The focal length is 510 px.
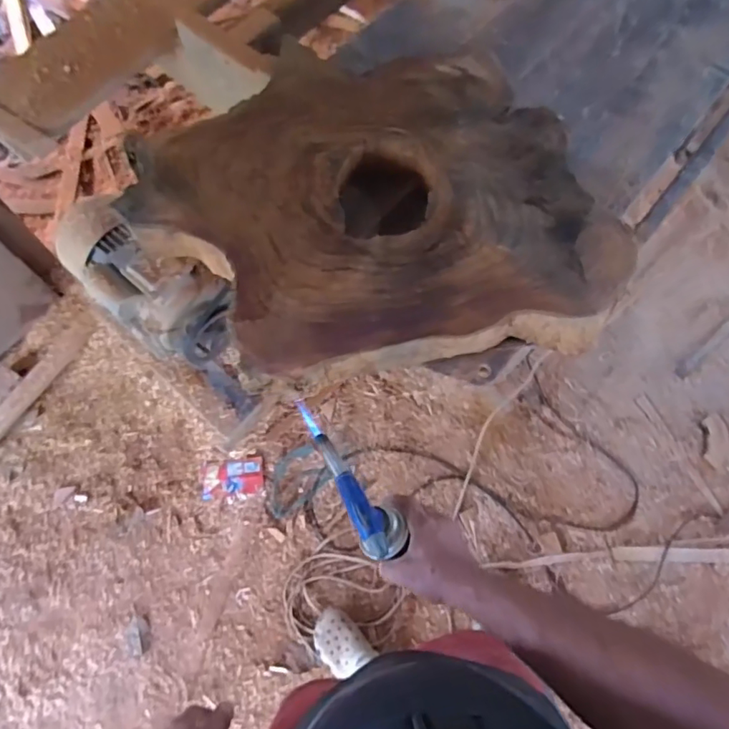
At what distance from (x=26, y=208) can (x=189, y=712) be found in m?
1.683

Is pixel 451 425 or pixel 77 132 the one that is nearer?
pixel 451 425

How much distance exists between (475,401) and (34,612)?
4.232 feet

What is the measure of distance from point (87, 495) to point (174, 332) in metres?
0.546

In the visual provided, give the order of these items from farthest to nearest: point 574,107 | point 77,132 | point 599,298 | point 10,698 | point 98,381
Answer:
point 77,132 > point 98,381 > point 10,698 > point 574,107 > point 599,298

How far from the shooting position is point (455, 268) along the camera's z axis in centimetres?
73.1

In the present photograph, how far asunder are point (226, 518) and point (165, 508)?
0.175m

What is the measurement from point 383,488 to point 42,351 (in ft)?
3.633

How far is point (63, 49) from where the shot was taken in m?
1.090

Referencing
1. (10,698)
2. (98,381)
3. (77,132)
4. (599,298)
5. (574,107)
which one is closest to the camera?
(599,298)

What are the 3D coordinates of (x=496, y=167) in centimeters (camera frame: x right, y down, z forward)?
(20.4, -30.3, 78.6)

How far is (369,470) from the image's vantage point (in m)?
1.464

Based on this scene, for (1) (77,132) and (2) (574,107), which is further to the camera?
(1) (77,132)

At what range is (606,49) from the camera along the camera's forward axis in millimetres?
990

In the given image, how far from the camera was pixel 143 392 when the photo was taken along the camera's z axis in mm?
1517

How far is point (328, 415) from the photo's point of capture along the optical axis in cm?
150.2

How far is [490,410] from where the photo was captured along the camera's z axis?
1472mm

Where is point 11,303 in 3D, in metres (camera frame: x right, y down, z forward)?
(-1.008, -0.173, 1.453)

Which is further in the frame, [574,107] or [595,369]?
[595,369]

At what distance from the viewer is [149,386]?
1515mm

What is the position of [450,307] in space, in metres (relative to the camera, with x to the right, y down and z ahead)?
(0.117, -0.078, 0.693)

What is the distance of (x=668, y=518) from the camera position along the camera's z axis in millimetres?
1445

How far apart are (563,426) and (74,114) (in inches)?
57.56
